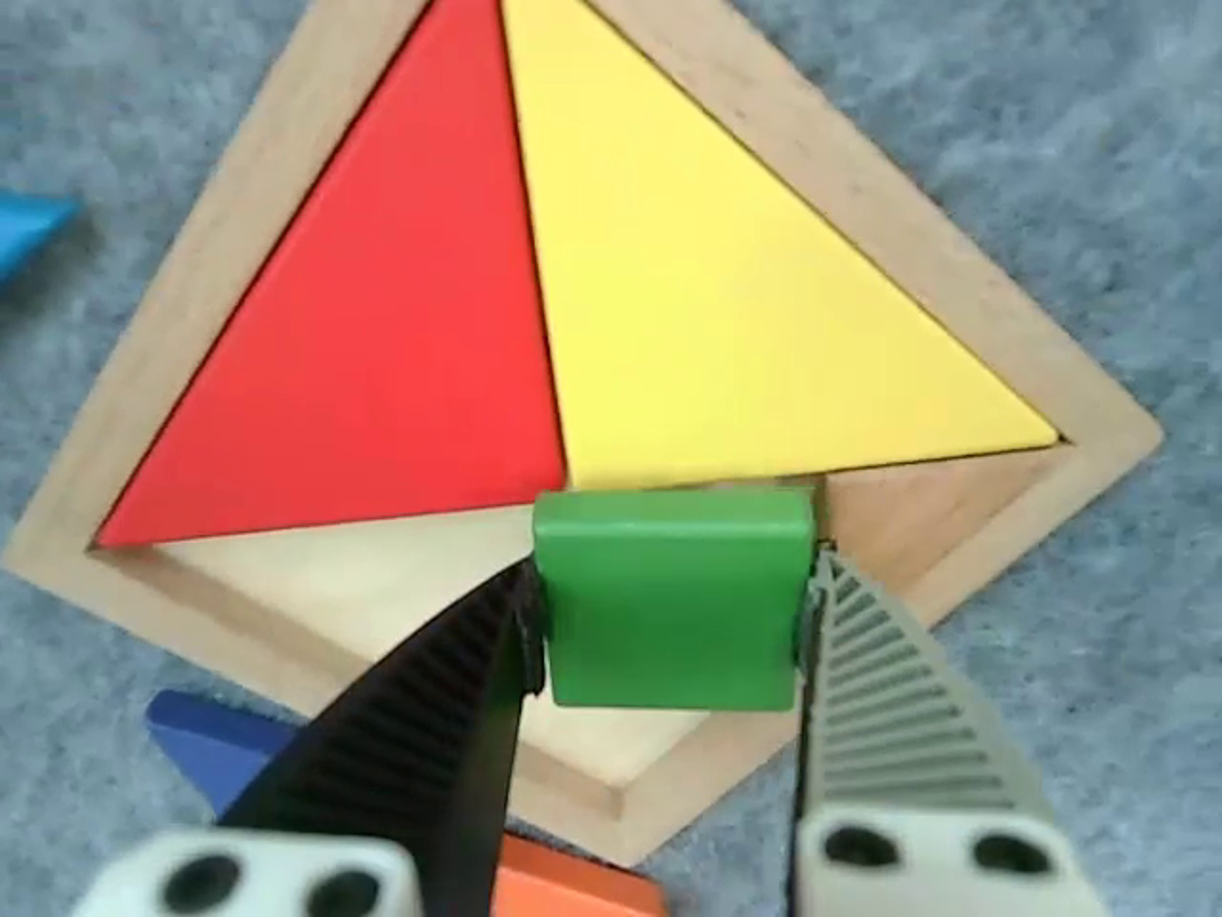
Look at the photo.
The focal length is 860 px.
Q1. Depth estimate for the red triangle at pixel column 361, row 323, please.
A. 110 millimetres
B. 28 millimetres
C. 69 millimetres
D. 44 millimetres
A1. A

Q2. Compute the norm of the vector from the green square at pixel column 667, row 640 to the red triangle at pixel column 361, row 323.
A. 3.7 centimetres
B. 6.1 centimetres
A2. B

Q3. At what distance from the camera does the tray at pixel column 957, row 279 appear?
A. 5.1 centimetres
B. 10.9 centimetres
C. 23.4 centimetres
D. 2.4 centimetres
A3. B

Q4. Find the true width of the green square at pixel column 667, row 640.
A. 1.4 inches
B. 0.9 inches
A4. A

